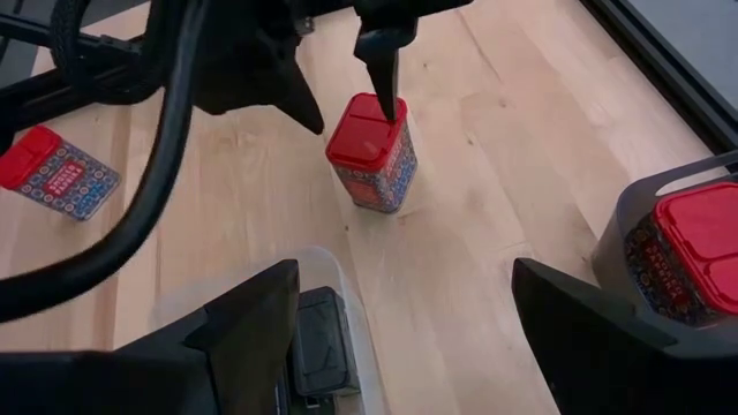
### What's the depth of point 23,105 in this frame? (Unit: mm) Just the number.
511

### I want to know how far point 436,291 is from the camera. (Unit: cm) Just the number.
29.3

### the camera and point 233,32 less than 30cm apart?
Yes

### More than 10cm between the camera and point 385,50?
Yes

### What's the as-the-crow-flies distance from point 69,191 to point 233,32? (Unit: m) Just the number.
0.378

